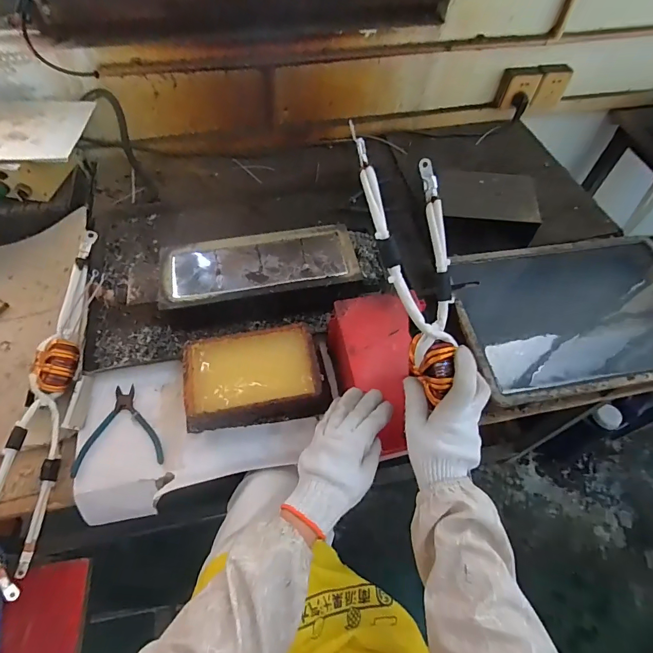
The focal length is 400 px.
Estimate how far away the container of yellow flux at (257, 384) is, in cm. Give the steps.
Edge pixels: (183, 388), (324, 367)
True size across the line of sight ≈ 22.5 cm
Apparent size = √((324 - 183)² + (388 - 367)²) = 143 px
Depth = focal length · true size / apparent size = 400 · 22.5 / 143 = 62.9 cm
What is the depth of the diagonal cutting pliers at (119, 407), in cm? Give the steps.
Edge pixels: (74, 460), (164, 460)
True size across the line of sight ≈ 13.8 cm
Apparent size = 164 - 74 = 90 px
Depth = focal length · true size / apparent size = 400 · 13.8 / 90 = 61.3 cm
